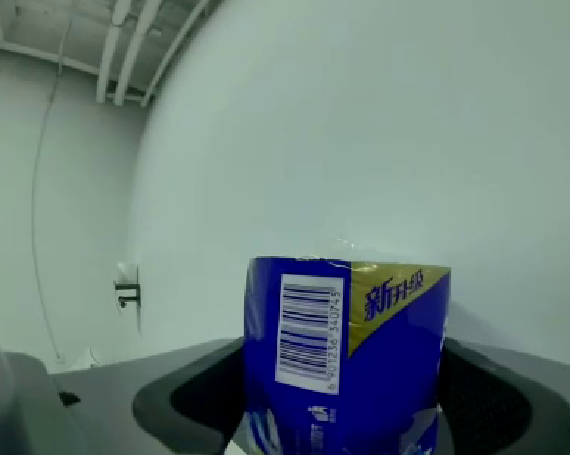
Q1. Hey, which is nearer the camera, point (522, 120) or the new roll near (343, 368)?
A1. new roll near (343, 368)

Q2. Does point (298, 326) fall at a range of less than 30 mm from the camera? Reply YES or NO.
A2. NO.

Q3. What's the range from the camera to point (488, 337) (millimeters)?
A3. 91

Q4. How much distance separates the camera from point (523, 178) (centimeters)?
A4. 8.4

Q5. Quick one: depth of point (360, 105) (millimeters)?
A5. 187

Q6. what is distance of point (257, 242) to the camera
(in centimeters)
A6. 28.1

